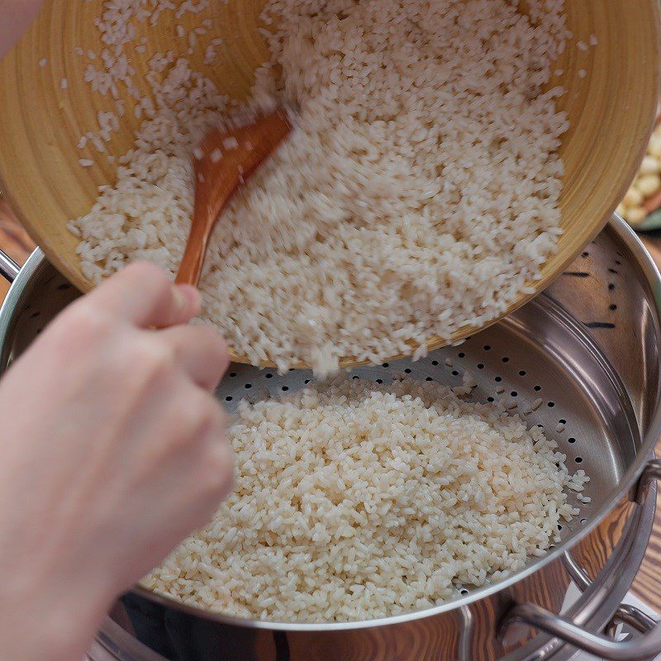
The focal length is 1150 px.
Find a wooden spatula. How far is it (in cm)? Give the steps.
Position in the image: (225, 179)
Endpoints: (176, 280), (278, 110)
Size in pixels = √((278 − 176)² + (280 − 110)²) = 198 px
True size ≈ 10.5 cm
Distance = focal length × true size ÷ size in pixels = 1150 × 10.5 ÷ 198 = 61.0 cm
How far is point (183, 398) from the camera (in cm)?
38.7
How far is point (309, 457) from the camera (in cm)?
63.2
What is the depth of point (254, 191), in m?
0.624
